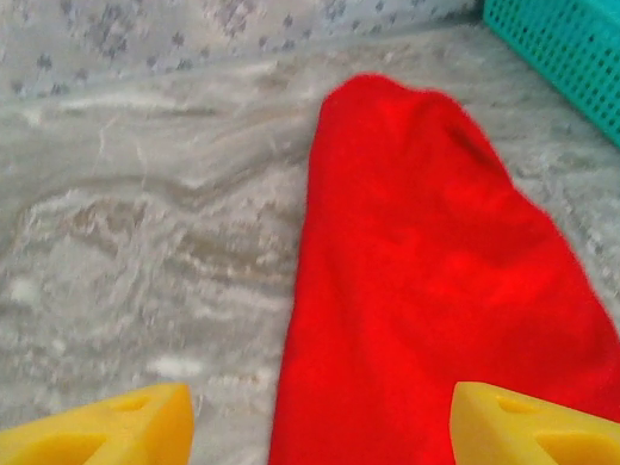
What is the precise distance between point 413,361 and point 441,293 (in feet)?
0.16

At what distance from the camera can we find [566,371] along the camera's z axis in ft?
0.93

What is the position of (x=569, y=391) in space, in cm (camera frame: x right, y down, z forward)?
(15.6, 9.6, 27.6)

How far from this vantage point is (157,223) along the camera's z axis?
0.34 m

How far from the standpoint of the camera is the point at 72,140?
37.0 cm

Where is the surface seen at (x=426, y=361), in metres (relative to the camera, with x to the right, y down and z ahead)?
(0.071, 0.079, 0.285)

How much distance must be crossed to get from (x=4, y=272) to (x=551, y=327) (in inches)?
13.99

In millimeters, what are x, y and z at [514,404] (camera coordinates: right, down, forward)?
(35, 29, 79)

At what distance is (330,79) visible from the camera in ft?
1.51

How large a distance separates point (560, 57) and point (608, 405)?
36.2 cm

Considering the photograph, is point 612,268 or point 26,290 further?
point 612,268

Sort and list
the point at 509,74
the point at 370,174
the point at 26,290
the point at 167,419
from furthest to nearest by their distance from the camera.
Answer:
1. the point at 509,74
2. the point at 370,174
3. the point at 26,290
4. the point at 167,419

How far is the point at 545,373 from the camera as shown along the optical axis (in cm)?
28.4

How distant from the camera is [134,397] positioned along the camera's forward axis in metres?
0.08

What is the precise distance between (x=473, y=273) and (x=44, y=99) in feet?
1.20

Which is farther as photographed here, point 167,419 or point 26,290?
point 26,290

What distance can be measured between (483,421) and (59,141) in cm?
38.3

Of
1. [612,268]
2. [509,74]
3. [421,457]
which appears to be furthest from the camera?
[509,74]

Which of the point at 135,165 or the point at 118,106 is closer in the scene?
the point at 135,165

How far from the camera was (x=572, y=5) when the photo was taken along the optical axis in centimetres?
43.5

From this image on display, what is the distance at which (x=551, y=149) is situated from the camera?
450 millimetres

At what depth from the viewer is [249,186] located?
0.37m

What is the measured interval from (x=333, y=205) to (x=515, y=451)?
0.874 feet
